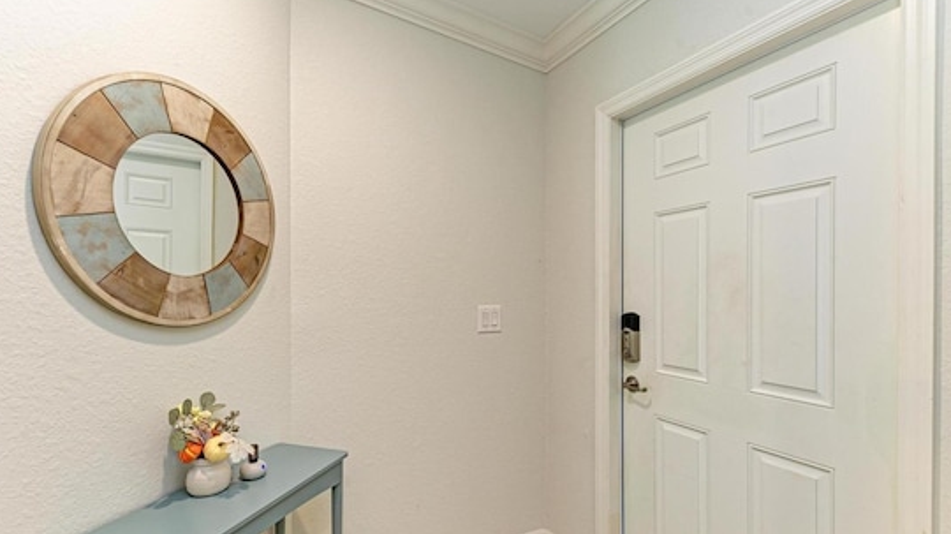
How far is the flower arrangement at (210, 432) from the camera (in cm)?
114.0
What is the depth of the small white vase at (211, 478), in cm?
113.4
